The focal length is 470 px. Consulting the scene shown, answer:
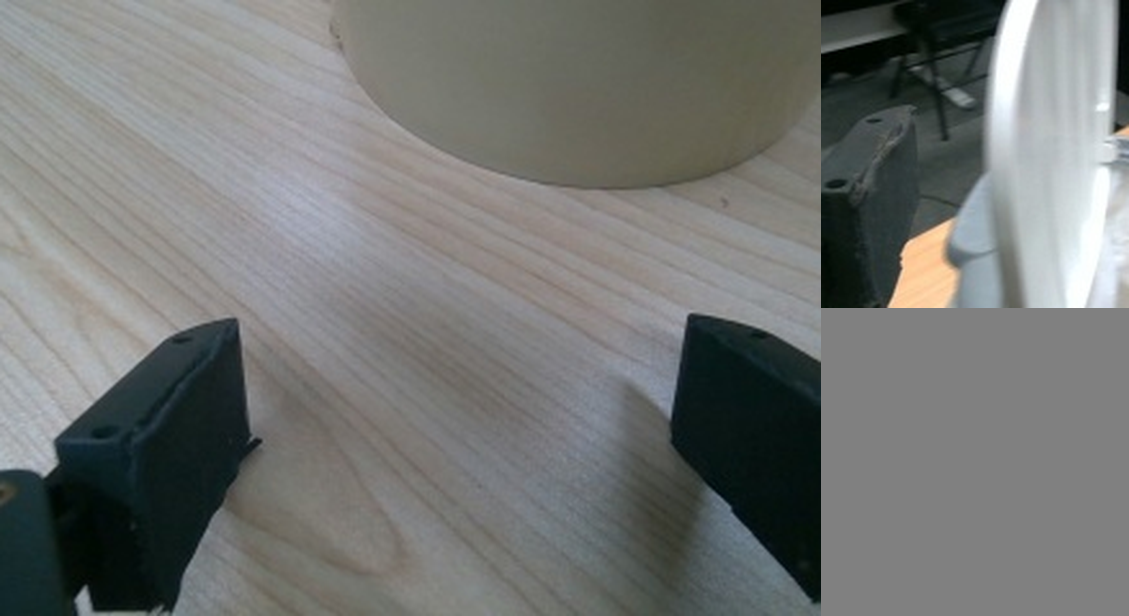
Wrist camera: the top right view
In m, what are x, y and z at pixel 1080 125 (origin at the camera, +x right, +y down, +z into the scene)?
(0.049, -0.013, 0.210)

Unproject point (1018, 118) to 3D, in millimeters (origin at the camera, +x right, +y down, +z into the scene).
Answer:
(10, -8, 107)

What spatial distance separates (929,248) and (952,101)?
1678mm

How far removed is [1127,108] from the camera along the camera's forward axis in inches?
64.39

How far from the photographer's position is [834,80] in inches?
92.02

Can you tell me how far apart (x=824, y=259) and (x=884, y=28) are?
2127mm

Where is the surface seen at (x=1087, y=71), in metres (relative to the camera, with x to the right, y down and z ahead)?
(0.052, -0.038, 0.209)

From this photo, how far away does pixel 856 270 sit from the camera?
0.260 feet

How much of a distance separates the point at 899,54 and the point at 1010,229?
95.55 inches

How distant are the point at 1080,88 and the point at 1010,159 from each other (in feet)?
0.358

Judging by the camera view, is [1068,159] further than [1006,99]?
Yes

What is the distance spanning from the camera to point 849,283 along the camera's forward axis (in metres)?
0.080

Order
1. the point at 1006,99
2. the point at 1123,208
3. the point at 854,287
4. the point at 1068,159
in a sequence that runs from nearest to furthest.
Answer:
1. the point at 854,287
2. the point at 1006,99
3. the point at 1068,159
4. the point at 1123,208

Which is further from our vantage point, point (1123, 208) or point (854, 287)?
point (1123, 208)

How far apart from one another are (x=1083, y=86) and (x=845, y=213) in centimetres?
15.1

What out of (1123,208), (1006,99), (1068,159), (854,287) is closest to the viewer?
(854,287)

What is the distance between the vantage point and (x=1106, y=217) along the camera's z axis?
272mm

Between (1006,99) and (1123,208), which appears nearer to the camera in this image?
(1006,99)

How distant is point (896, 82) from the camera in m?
2.190

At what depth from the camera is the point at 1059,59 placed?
0.164 metres

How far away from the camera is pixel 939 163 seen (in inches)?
71.78

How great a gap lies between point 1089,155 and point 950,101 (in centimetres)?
196.7

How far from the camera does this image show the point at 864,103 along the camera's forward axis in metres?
2.159
